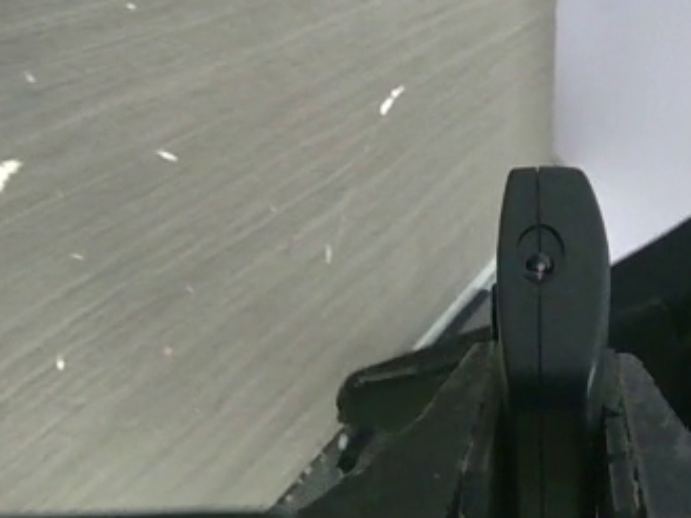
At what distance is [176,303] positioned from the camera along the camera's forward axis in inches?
13.81

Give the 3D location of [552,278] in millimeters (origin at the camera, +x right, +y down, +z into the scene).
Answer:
(25, 2, 107)

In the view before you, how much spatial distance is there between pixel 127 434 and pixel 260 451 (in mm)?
87

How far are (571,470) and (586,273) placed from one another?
0.025 metres

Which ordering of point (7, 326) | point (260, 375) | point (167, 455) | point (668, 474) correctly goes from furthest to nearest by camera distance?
point (260, 375) → point (167, 455) → point (7, 326) → point (668, 474)

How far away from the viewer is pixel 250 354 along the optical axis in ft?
1.301

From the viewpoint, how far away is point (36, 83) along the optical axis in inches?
11.11

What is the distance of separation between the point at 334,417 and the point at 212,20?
21.1 centimetres

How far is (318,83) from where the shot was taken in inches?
16.11

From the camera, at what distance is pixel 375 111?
0.459 metres

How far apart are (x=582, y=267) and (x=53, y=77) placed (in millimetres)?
216

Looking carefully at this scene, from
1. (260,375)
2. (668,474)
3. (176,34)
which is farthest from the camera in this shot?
(260,375)

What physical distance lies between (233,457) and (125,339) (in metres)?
0.092

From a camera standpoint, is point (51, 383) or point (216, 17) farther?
point (216, 17)

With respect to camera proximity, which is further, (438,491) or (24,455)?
(24,455)

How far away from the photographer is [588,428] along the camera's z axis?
10.8 cm

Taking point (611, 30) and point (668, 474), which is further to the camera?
point (611, 30)

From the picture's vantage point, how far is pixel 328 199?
43.5 cm

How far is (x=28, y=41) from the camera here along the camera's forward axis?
277 mm

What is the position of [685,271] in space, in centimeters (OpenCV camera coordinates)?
(7.0, 0.3, 18.1)

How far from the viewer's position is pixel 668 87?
70.4cm

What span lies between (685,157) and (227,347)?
1.598 ft

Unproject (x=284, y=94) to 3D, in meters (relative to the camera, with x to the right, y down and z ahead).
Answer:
(-0.023, -0.068, 0.390)
